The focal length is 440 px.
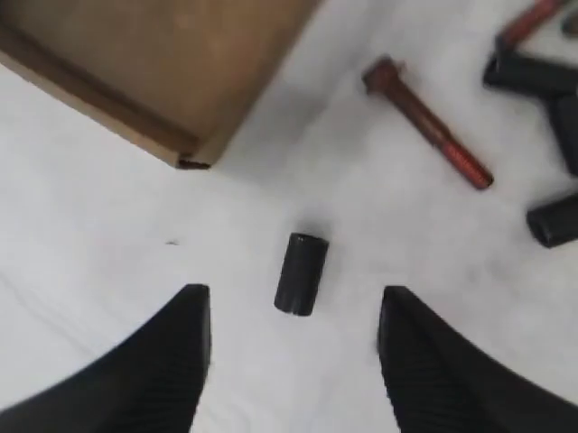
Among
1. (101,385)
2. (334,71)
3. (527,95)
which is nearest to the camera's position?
(101,385)

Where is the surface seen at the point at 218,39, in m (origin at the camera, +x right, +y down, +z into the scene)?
(-0.036, -0.079, 0.223)

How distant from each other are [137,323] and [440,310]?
148 millimetres

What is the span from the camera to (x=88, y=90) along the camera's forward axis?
0.210 metres

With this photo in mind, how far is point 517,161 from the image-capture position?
203 mm

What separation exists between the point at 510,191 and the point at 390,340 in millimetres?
128

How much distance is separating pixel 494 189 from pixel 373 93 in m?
0.071

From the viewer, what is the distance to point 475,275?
205mm

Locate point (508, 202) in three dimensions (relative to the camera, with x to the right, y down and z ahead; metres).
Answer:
(0.099, 0.002, 0.203)

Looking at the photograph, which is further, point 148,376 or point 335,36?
point 335,36

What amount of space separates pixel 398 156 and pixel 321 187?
0.039 meters

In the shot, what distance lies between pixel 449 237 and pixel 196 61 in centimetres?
14.9

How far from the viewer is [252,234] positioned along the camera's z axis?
21.9 centimetres

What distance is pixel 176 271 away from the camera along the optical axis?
0.224m

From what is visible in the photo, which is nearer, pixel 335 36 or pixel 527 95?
pixel 527 95

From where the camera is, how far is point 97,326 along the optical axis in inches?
9.08

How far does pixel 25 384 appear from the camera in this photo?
0.237m

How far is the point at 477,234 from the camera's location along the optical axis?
20.5 cm

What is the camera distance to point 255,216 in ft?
0.719

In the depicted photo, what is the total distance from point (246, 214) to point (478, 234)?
0.358 feet

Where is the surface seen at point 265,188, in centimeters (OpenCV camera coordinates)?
(-1.2, -0.4, 21.9)

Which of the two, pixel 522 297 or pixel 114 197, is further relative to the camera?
pixel 114 197

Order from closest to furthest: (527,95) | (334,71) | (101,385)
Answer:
1. (101,385)
2. (527,95)
3. (334,71)
